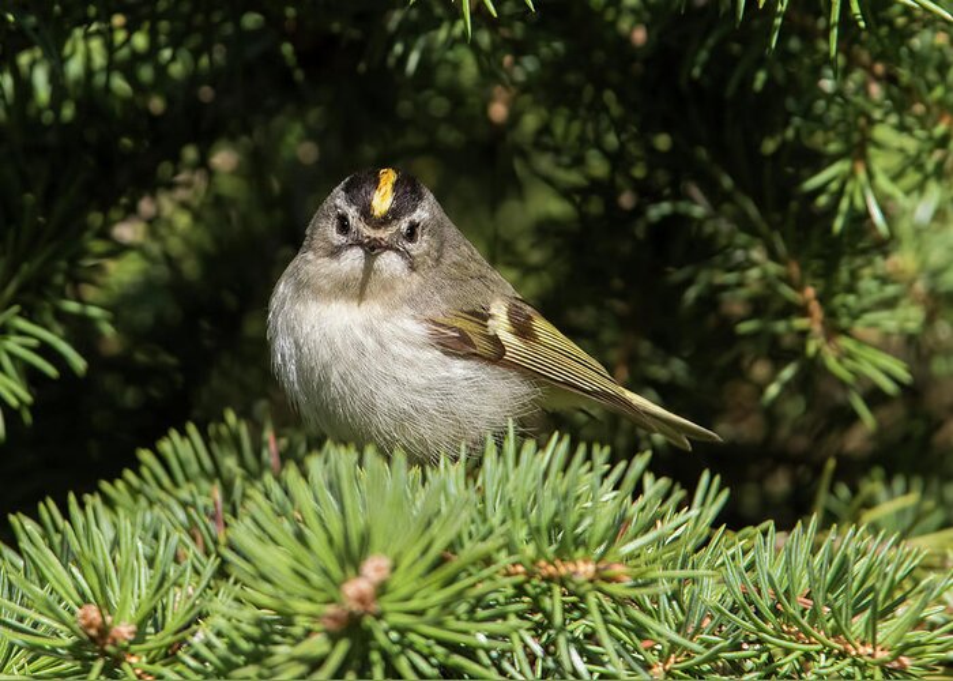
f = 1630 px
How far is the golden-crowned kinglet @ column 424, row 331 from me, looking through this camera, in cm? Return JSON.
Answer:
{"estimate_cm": 27.8}
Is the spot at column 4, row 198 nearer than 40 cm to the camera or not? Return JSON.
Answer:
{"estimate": true}
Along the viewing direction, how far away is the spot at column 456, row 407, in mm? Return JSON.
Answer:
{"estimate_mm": 274}
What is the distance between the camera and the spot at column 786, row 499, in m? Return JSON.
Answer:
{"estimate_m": 0.288}
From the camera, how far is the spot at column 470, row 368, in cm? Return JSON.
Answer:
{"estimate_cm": 27.8}
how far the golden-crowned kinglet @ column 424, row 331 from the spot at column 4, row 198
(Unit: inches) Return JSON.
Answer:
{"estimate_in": 2.8}
